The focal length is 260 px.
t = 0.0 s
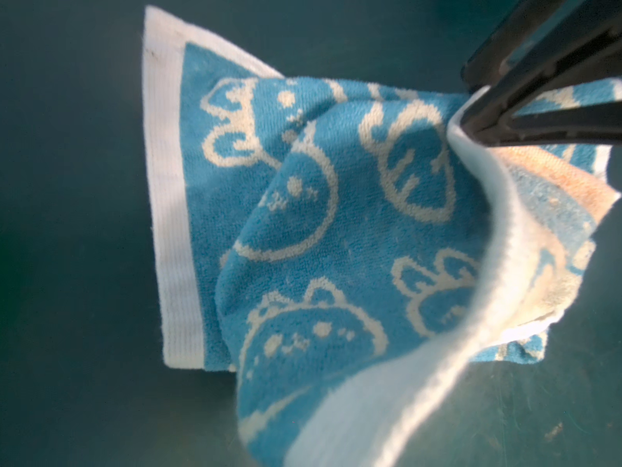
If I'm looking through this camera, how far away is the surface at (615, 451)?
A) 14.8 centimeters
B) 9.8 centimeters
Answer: A
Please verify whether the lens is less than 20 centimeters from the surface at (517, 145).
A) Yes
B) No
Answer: A
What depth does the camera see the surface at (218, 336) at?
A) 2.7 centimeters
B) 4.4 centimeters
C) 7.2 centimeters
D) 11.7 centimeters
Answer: D
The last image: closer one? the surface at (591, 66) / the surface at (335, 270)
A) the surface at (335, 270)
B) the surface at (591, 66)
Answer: B
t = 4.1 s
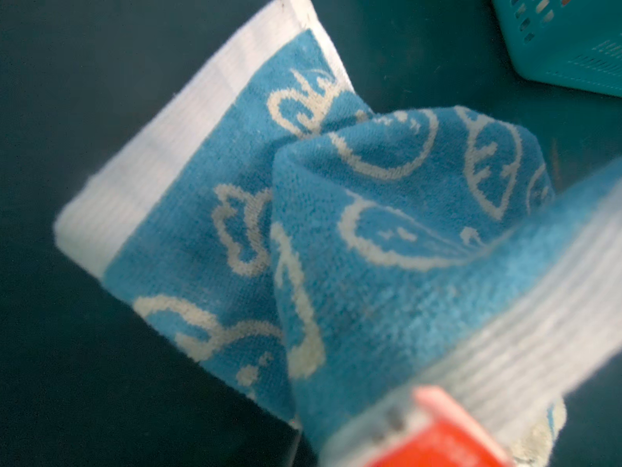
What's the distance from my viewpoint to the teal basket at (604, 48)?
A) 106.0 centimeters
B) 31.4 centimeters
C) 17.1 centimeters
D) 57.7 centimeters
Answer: C
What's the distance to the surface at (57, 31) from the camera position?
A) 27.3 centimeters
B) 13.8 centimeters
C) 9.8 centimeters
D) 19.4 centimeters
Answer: C
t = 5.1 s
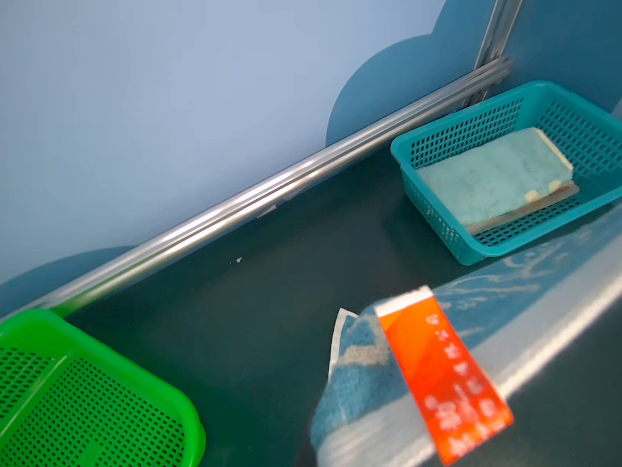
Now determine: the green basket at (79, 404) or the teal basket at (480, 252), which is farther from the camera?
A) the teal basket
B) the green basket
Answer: B
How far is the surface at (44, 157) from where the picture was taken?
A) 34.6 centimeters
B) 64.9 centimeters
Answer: A
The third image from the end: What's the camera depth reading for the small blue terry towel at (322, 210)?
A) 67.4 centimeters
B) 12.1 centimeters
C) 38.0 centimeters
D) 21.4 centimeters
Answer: B
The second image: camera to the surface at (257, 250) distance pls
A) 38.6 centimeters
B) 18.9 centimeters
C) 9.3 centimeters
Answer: C
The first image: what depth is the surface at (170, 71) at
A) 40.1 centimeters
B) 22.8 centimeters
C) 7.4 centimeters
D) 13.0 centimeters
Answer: D
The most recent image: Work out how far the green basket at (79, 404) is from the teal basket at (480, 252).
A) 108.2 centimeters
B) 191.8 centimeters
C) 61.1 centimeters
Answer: C
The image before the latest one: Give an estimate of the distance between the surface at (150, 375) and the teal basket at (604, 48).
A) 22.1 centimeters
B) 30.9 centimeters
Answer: B
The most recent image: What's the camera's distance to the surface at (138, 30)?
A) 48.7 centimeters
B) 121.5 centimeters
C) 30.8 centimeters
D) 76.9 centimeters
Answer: C
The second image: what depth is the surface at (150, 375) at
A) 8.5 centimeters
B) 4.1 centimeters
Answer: A
